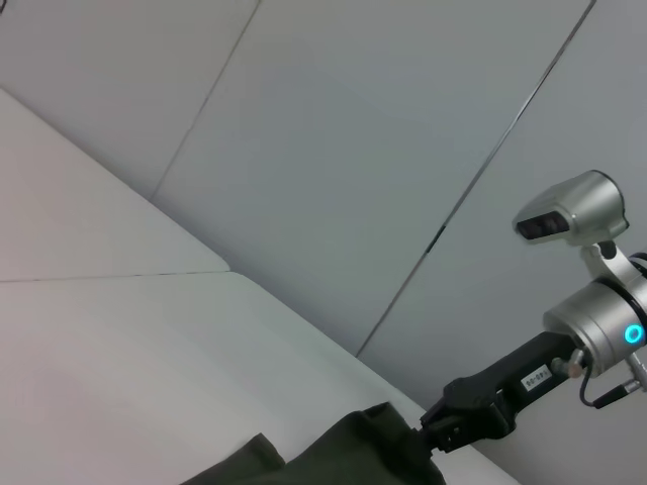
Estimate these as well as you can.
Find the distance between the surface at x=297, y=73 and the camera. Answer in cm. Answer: 87.1 cm.
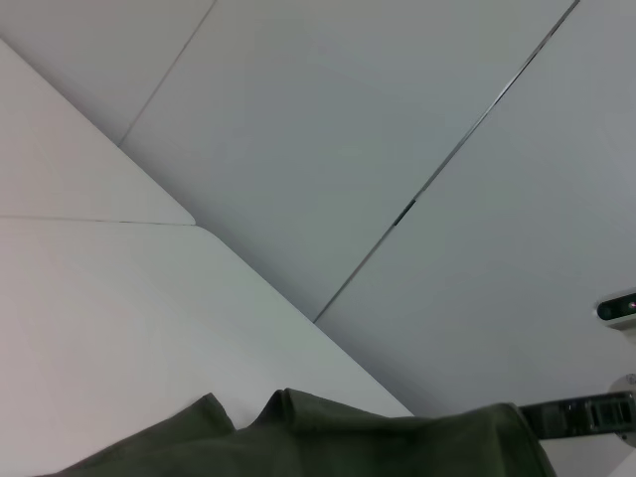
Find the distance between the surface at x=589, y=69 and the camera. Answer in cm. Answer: 73.0 cm.
